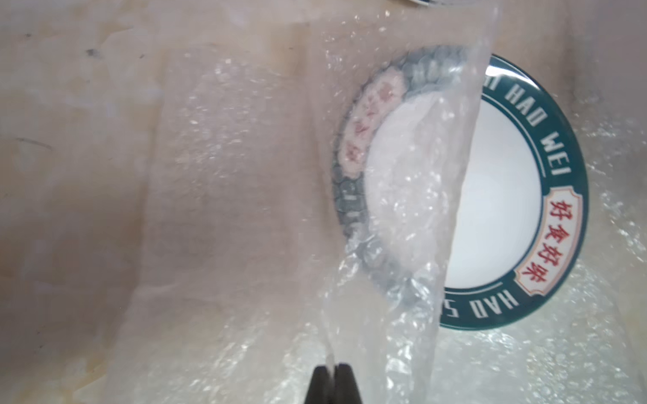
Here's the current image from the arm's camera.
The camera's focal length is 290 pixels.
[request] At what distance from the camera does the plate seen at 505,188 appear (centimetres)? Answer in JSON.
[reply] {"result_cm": 24.8}
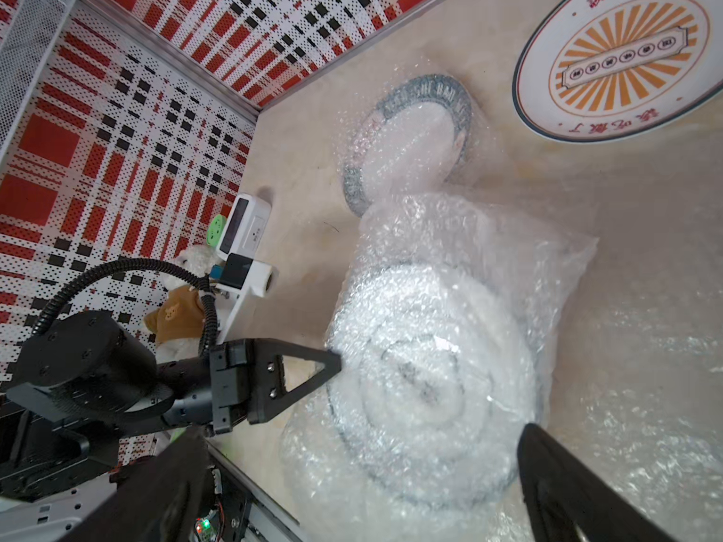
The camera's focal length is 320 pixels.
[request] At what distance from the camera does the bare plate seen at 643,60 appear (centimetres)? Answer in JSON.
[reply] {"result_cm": 28.5}
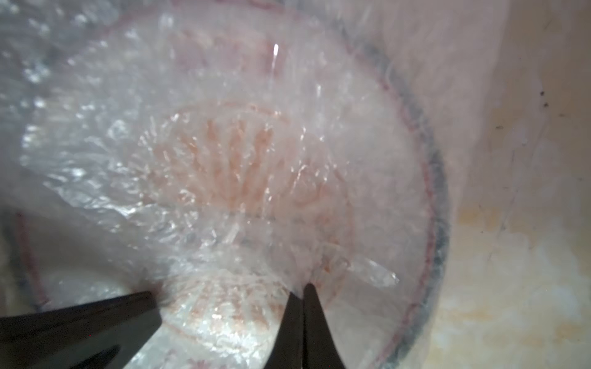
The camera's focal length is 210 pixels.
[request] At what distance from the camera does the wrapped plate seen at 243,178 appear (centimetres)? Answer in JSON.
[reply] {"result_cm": 9.1}
